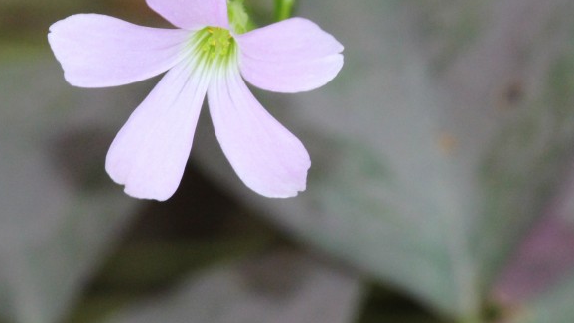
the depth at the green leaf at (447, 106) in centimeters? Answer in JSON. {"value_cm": 15.5}
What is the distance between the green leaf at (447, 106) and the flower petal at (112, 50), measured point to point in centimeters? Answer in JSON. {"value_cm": 4.1}
